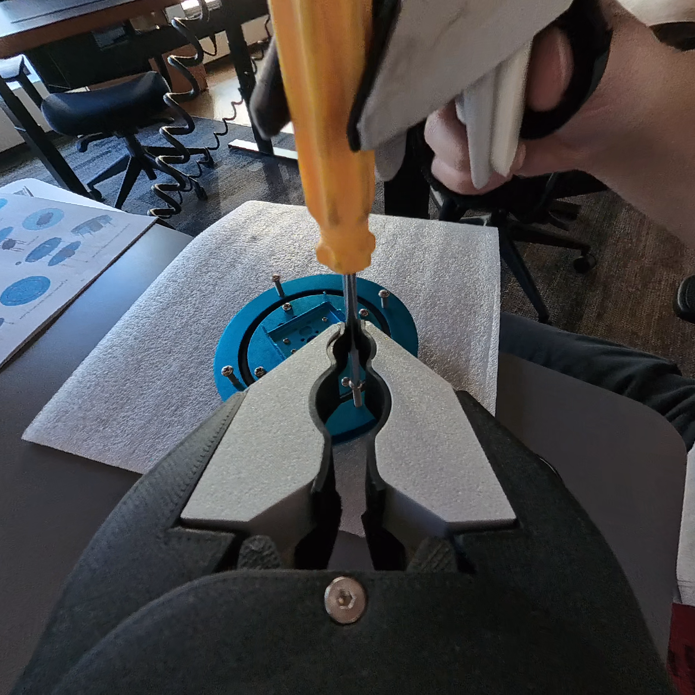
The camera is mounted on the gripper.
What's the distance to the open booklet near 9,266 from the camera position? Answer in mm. approx. 347 millimetres
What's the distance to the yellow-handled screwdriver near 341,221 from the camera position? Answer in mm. approx. 90 millimetres
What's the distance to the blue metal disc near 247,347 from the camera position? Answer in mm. approx. 208 millimetres
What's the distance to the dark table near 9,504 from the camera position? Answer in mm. approx. 199 millimetres
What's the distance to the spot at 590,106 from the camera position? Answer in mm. approx. 130 millimetres
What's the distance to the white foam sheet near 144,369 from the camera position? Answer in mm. approx. 249 millimetres
